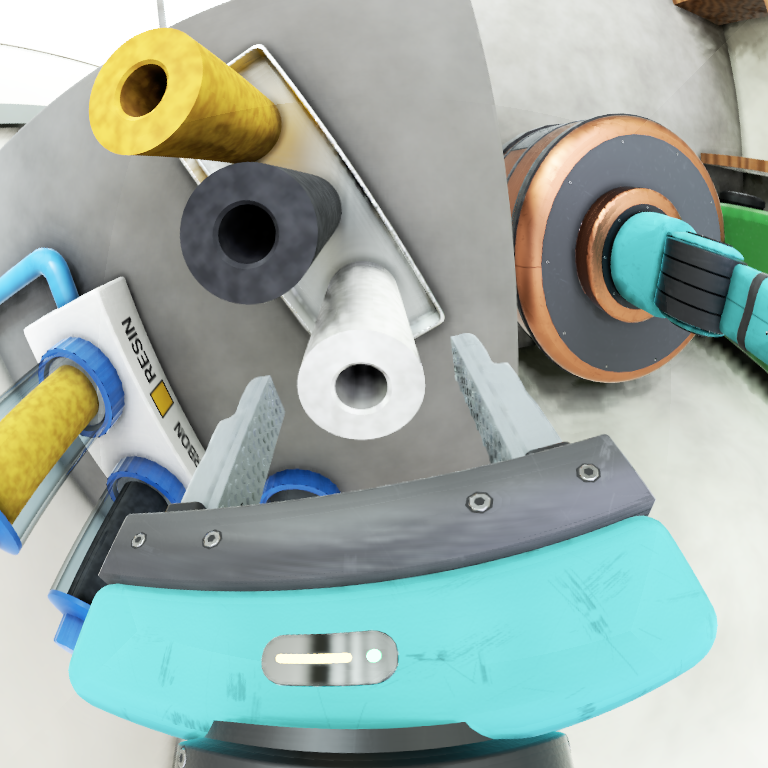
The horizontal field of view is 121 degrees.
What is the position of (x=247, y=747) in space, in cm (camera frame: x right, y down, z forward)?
(-1.6, 4.2, 2.5)

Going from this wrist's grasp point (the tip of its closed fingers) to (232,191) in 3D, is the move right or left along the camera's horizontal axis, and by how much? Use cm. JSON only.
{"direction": "left", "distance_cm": 4.1}

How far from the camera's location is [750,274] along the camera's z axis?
27.9cm

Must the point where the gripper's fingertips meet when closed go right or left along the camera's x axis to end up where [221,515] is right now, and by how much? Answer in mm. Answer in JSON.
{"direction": "left", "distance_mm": 24}

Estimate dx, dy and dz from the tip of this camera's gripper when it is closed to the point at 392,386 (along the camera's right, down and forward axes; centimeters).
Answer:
(1.2, 0.4, -1.1)

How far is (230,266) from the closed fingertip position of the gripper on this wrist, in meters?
0.07

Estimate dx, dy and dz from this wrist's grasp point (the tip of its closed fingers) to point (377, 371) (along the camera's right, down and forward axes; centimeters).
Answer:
(0.6, -0.2, 1.8)

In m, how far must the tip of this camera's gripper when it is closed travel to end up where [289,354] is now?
0.14

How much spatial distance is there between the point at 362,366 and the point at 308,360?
0.05 metres

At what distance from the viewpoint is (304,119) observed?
185 mm

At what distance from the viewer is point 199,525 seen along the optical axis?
2.54 inches

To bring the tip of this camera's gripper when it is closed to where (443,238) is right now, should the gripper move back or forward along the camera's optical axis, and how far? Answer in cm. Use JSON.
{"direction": "forward", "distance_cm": 8.2}

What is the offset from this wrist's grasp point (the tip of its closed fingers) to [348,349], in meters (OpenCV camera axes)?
(-0.004, -0.009, -0.020)

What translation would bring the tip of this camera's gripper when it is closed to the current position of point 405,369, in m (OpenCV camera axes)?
(0.017, -0.002, -0.014)

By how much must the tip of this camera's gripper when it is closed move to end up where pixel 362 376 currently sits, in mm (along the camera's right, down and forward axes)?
(-1, 0, 20)

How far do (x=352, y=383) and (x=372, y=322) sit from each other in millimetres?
37

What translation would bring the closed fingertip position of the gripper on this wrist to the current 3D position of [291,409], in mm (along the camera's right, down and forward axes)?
(-69, 25, 147)

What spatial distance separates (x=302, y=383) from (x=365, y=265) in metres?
0.12

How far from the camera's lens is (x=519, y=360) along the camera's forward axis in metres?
1.08

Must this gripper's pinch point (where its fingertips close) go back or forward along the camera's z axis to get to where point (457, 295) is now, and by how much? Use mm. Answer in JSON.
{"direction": "forward", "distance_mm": 104}
